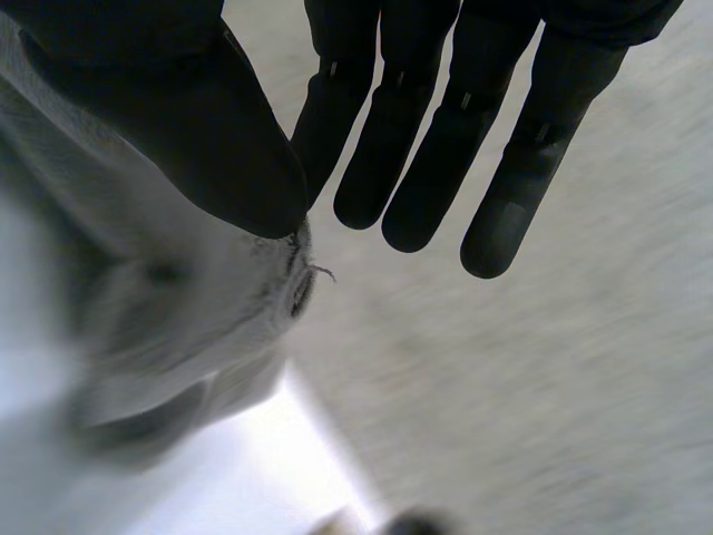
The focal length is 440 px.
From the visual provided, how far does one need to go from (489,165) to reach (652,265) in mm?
232

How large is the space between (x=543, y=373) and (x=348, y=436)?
27.1 cm

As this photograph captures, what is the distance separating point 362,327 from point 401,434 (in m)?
0.153

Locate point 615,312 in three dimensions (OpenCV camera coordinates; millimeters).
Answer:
(326, 61, 541)

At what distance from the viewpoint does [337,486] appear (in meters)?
0.510

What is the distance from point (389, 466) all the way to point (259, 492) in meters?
0.262

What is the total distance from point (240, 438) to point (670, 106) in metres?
0.616

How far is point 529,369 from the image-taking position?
1.835 feet

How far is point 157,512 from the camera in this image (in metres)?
0.275

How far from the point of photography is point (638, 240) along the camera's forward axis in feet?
1.755

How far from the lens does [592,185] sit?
54.4cm

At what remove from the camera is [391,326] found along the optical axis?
0.591 meters

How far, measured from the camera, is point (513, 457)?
1.849 feet

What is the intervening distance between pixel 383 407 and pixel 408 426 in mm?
41

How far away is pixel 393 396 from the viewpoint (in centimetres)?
59.1

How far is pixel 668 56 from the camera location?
528 millimetres

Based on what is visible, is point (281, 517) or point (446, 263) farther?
point (446, 263)

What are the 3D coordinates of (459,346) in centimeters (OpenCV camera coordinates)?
(14.0, 10.8, 57.5)

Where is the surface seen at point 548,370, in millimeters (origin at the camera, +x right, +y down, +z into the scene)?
(249, 136, 555)

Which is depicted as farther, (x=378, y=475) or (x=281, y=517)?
(x=378, y=475)
